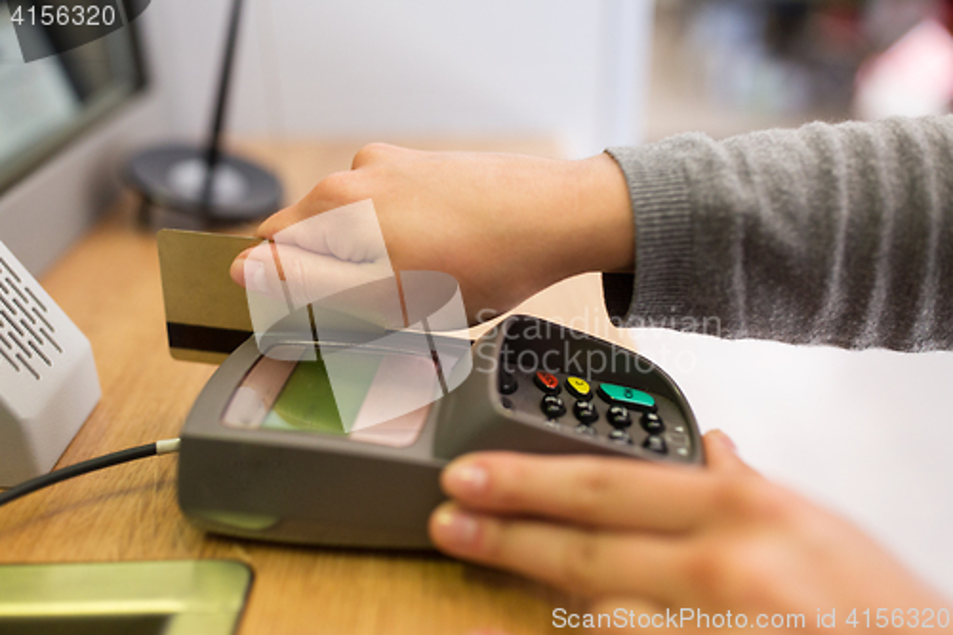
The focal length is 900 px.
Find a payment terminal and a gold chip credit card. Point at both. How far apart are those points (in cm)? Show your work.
Payment terminal: pixel (397, 462), depth ≈ 29.5 cm
Gold chip credit card: pixel (202, 294), depth ≈ 37.2 cm
Gap in the image plane ≈ 10.4 cm
Depth gap = 37.2 - 29.5 = 7.7 cm
Straight-line distance = sqrt(gap in the image plane^2 + depth gap^2) = sqrt(10.4^2 + 7.7^2) = 12.9 cm
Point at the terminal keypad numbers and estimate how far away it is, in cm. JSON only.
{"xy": [595, 410], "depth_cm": 32.6}
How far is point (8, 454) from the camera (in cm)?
33.7
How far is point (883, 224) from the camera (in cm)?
34.5
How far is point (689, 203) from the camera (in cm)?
34.7
